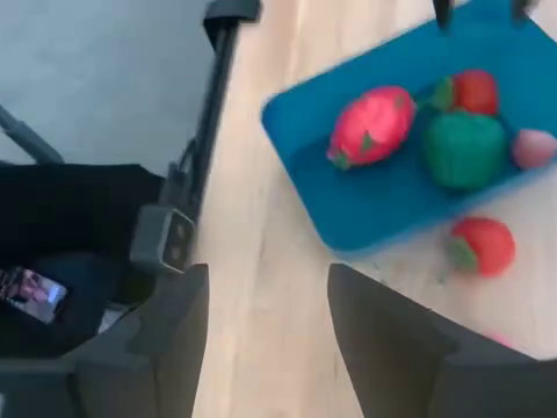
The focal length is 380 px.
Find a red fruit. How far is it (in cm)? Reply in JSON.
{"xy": [482, 243], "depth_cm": 23.5}
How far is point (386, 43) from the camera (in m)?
0.266
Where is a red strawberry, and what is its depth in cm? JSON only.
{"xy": [467, 92], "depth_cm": 26.8}
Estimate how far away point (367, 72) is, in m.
0.284
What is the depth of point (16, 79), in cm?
170.9
